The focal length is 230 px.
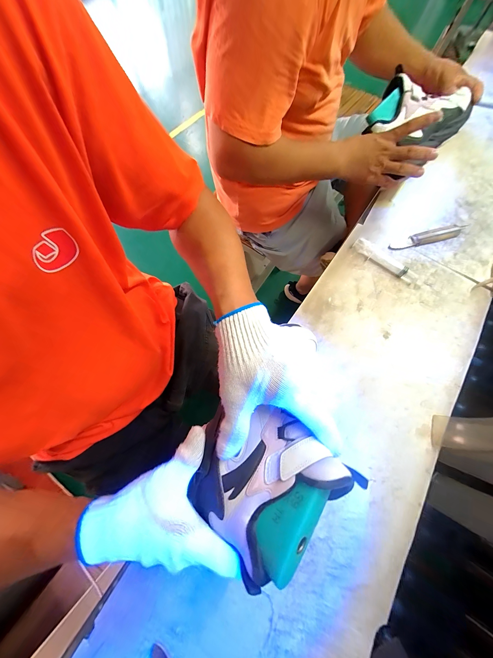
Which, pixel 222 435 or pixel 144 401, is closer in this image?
pixel 222 435

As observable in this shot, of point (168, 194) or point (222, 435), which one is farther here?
point (168, 194)

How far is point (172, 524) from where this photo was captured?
0.718 feet

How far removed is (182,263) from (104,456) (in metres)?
0.444

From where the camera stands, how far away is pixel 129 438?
431mm

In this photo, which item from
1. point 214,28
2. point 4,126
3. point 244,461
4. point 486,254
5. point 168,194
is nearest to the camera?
point 4,126

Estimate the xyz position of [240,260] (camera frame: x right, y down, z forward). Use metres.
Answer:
(-0.007, -0.089, 0.300)

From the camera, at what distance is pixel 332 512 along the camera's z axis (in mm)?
316

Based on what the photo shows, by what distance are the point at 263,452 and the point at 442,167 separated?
2.637ft

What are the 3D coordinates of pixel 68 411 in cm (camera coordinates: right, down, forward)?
(-23.7, 10.9, 30.4)

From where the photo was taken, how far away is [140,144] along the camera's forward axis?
23.1 cm

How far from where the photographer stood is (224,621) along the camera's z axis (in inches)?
10.82

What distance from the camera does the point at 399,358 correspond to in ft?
1.314

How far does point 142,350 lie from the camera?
363mm

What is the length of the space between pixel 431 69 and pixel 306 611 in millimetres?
993

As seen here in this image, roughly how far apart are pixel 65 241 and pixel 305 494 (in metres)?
0.323

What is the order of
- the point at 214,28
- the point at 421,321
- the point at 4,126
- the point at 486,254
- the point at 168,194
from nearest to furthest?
1. the point at 4,126
2. the point at 168,194
3. the point at 214,28
4. the point at 421,321
5. the point at 486,254

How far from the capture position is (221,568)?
0.216 meters

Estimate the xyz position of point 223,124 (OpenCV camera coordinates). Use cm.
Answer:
(-3.7, -33.0, 37.0)

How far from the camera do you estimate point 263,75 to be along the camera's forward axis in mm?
313

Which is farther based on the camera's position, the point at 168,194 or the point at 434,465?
the point at 434,465

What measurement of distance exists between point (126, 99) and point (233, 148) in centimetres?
22.4

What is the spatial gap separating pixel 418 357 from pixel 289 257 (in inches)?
19.12
